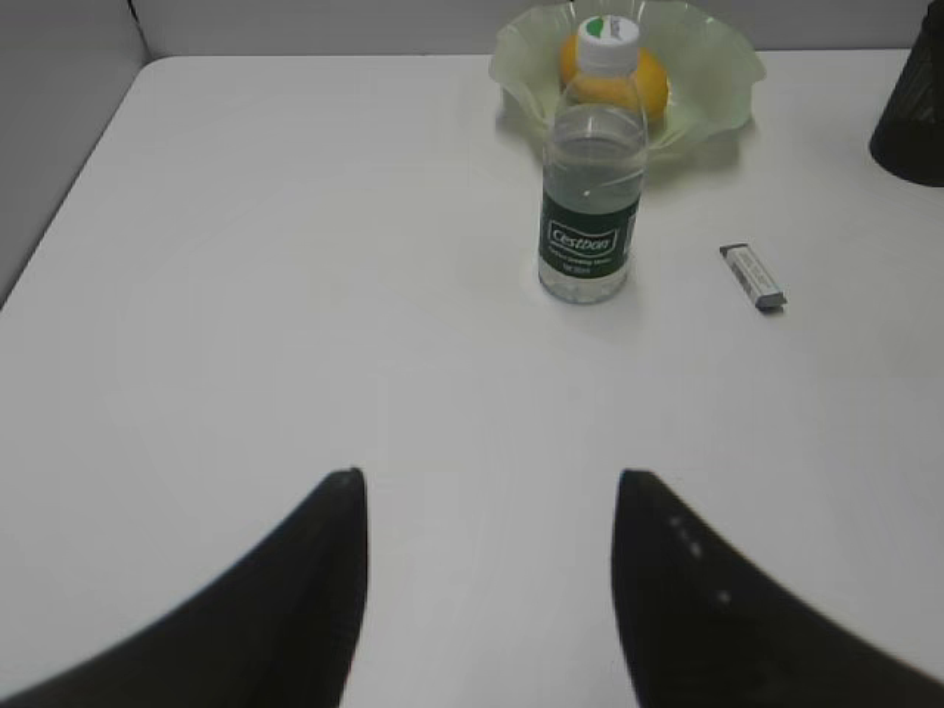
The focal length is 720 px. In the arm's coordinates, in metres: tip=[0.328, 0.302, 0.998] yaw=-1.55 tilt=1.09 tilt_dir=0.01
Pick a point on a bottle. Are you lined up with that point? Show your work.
Bottle: pixel (593, 177)
Spot straight below the gripper: below the image
Error right in the image ≈ 0.067 m
Error up in the image ≈ 0.276 m
Image right, in the arm's axes = (cos(yaw), sin(yaw)) = (cos(-1.55), sin(-1.55)) = (0.021, -1.000)
Image up, in the arm's axes = (-sin(yaw), cos(yaw)) = (1.000, 0.021)
Move = error right × image right + error up × image up = 0.067 × (0.021, -1.000) + 0.276 × (1.000, 0.021) = (0.277, -0.061) m
Target = tip + move = (0.328, 0.302) + (0.277, -0.061) = (0.605, 0.241) m
Distance to move = √(0.277² + (-0.061)²) = 0.284 m
Lined up (within 0.02 m)? 0.284 ≥ 0.02, so no
